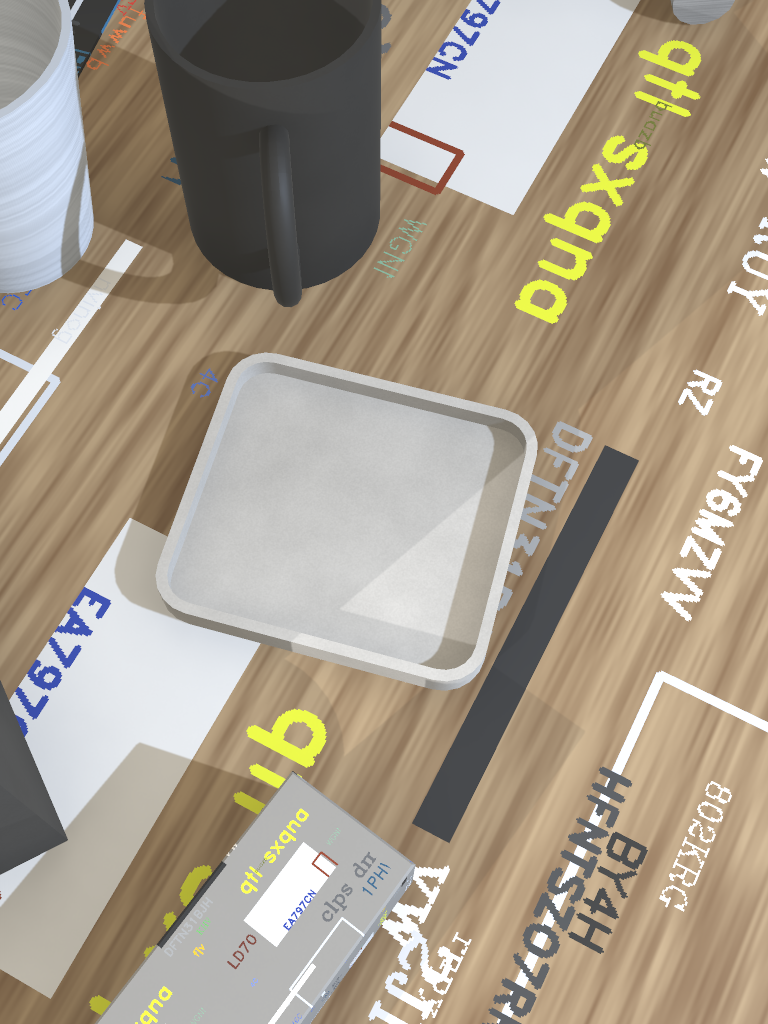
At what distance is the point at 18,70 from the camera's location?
0.485 metres

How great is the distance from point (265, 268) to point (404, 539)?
4.73 inches

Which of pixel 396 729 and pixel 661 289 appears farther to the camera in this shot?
pixel 661 289

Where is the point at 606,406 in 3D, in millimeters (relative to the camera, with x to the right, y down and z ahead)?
(84, -40, 491)

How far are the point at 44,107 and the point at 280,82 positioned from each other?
0.259 feet

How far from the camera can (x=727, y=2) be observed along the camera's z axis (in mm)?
554

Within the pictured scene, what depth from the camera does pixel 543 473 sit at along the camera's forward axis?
0.479m

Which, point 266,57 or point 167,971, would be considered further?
point 266,57

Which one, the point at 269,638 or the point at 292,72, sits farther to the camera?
the point at 292,72

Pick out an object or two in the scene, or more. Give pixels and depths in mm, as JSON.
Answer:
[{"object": "mug", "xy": [274, 132], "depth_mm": 420}]

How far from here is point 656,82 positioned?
55.4 cm

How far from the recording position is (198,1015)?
1.208ft

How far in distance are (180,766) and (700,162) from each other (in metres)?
0.320

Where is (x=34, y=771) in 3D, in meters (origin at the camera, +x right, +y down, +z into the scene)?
(-0.113, 0.084, 0.421)

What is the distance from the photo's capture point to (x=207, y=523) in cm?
46.7

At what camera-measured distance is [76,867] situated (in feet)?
1.380

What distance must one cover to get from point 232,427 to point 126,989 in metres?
0.202

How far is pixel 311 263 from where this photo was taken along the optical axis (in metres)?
0.497
